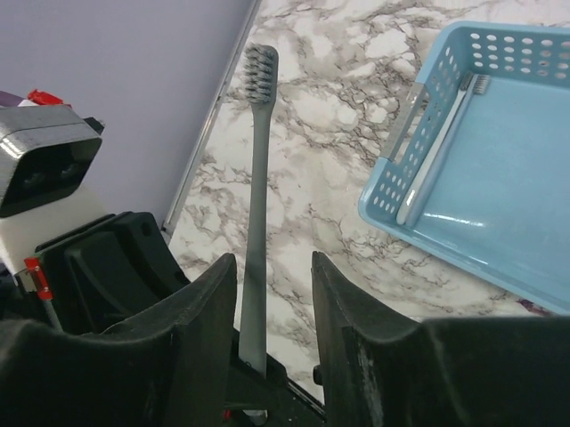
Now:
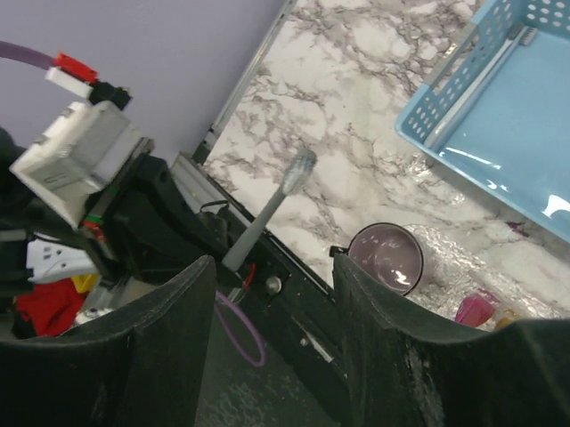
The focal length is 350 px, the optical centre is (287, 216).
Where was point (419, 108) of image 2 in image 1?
[382, 185]
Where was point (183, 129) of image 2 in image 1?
hidden
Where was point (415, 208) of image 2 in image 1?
[405, 296]
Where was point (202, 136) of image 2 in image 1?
hidden
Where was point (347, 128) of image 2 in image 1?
[308, 210]
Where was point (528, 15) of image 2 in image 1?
[476, 63]
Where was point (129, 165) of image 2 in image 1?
moved
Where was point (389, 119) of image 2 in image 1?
[352, 194]
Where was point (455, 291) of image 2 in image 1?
hidden
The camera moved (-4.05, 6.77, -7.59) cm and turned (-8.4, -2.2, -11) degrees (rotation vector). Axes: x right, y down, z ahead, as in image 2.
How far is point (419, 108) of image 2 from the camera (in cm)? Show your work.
Match in image 1: (382, 185)
Lens distortion: small
With the camera's turn undone = (382, 185) rotated by (8.4, 2.2, 11) degrees = (408, 153)
Parallax in y = 153 - 108 = 45 px
Pixels from centre = 153 - 216 = -63 px
Depth = (focal length × move down - pixels from centre × move ahead) / parallax = (350 × 6.77 - (-63) × (-7.59)) / 45 = (2369.5 - 478.17) / 45 = 1891.33 / 45 = 42.0 cm
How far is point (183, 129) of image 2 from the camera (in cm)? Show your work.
Match in image 1: hidden, so can't triangulate
Estimated depth ≈ 73.1 cm
